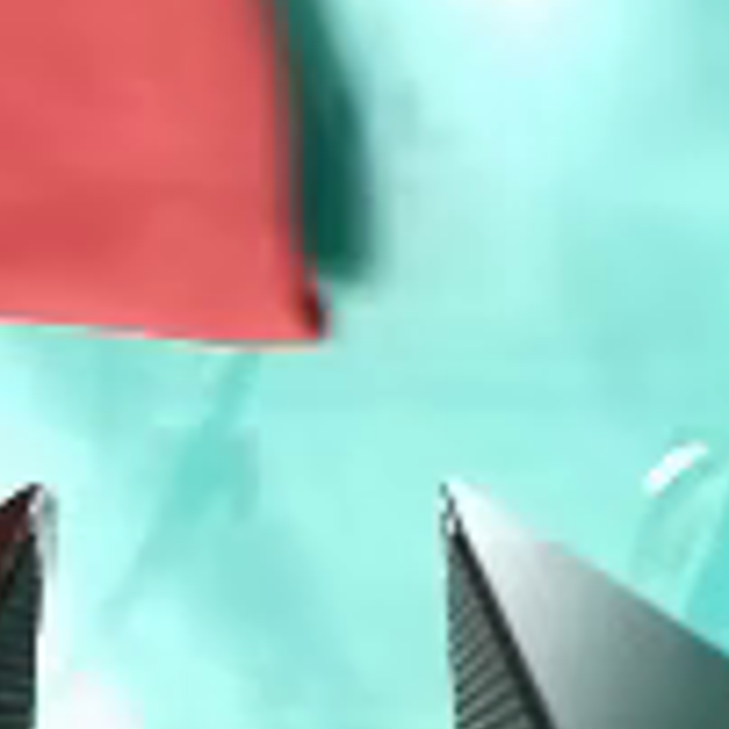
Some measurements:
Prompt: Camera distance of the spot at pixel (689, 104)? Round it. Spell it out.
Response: Nine inches.

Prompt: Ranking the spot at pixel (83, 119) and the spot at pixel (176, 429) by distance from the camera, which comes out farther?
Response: The spot at pixel (176, 429).

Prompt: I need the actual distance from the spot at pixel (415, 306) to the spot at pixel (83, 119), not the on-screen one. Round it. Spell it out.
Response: Two inches.

